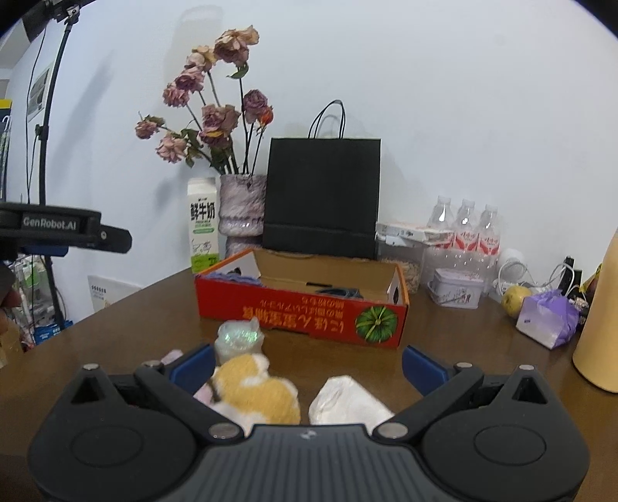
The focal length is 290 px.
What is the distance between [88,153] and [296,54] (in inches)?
37.74

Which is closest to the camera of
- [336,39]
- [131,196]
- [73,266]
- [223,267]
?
[223,267]

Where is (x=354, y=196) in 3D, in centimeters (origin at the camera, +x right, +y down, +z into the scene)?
(9.3, -17.0, 57.3)

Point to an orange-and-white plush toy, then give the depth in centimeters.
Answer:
(255, 394), 21.4 centimeters

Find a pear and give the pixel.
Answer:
(514,299)

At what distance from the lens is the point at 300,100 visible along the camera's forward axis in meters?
0.65

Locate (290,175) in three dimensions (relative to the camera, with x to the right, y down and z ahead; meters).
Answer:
(-0.043, -0.229, 0.606)

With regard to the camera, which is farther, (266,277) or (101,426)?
(266,277)

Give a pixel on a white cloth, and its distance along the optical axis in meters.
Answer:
(348, 402), 0.272 meters

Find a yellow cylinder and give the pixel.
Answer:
[603,321]

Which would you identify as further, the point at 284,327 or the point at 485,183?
the point at 485,183

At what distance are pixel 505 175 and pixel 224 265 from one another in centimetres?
69.0

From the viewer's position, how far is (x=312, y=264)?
62.5 centimetres

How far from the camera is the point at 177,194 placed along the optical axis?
82.1 centimetres

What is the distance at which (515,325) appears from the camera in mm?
468

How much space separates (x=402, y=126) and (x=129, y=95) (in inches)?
38.43

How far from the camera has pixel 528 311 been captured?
0.42m

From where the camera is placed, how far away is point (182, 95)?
528mm

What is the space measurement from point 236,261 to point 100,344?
12.36 inches

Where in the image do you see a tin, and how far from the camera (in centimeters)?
(456, 288), 54.3 centimeters

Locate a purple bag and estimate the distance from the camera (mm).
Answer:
[549, 319], 378 mm

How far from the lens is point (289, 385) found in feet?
0.75

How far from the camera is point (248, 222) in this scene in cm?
65.3
